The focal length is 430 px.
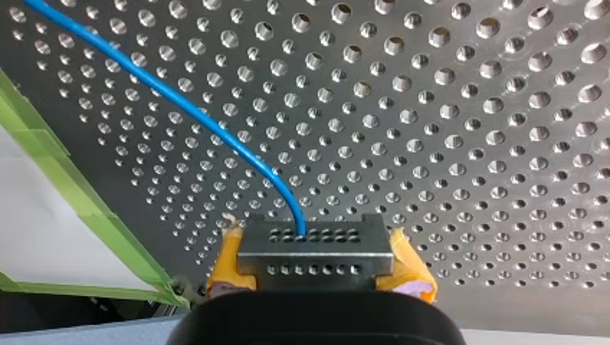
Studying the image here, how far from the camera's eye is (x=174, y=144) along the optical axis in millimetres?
288

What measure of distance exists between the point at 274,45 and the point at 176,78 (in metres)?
0.07

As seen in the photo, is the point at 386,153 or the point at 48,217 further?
the point at 48,217

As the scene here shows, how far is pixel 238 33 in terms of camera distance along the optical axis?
0.716 ft

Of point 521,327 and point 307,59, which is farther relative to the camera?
point 521,327

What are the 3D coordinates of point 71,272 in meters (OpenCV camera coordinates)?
(-0.265, 0.099, 0.489)

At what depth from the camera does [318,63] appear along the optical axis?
0.22 meters

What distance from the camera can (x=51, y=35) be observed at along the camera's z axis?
0.25 metres

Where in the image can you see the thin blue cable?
(199,114)

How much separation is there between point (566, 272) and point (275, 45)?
0.764ft

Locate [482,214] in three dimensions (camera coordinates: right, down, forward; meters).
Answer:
(0.107, 0.018, 0.264)

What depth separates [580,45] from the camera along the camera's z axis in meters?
0.18

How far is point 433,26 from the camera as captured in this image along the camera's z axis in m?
0.19

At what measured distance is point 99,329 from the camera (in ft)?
1.61

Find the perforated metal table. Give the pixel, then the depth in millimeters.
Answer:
[466, 108], 216 millimeters

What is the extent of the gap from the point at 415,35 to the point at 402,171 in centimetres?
8.5

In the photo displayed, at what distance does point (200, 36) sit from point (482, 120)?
150 mm

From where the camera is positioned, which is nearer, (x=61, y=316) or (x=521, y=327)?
(x=521, y=327)

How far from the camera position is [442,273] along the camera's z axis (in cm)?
31.9
